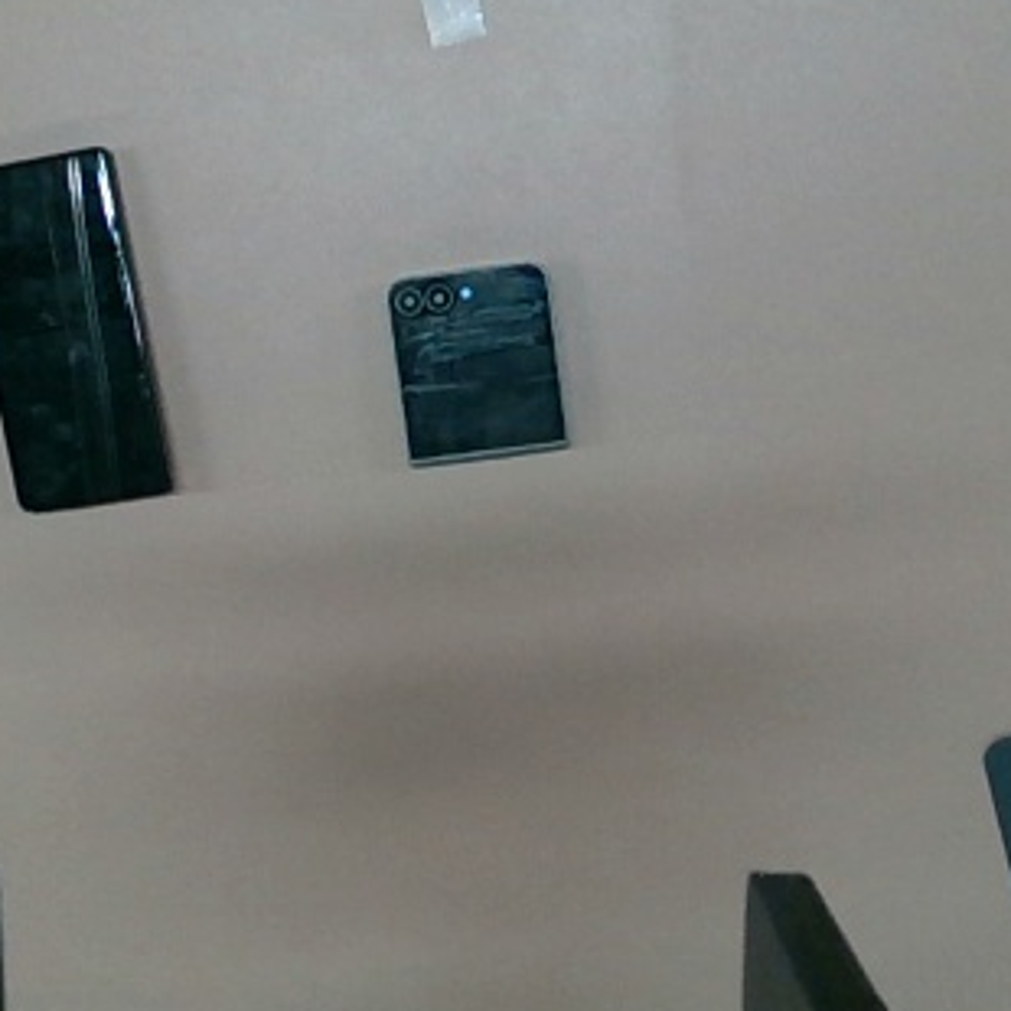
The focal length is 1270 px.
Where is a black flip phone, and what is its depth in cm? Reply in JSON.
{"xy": [44, 220], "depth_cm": 56.3}
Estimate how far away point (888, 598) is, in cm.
57.5
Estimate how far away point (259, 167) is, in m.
0.56
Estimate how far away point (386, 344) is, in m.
0.57
